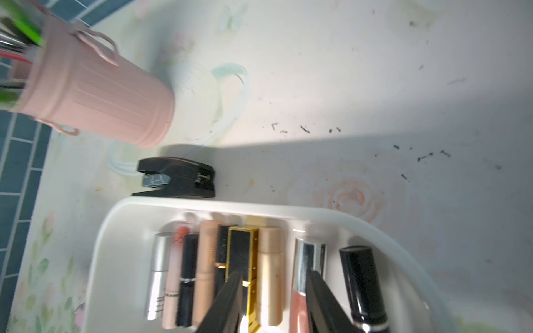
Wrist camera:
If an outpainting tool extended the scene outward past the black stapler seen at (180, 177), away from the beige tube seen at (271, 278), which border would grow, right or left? left
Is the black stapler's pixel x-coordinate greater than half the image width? no
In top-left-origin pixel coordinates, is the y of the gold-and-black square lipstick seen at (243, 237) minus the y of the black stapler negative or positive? positive
